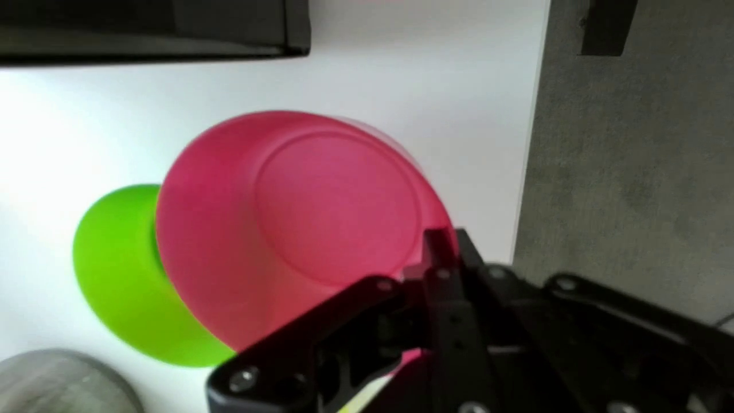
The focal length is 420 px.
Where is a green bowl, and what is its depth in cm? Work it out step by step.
Location: (123, 286)
Endpoints: (102, 198), (176, 365)
Apparent span = sqrt((176 - 102)^2 + (365 - 198)^2) = 183 px
Physical span ≈ 11.3 cm
Distance = focal length * physical span / apparent span = 420 * 11.3 / 183 = 25.9 cm
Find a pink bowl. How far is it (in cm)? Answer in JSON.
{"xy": [335, 206], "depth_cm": 19.9}
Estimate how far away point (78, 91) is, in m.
0.26
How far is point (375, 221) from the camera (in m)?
0.20
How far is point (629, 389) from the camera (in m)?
0.07
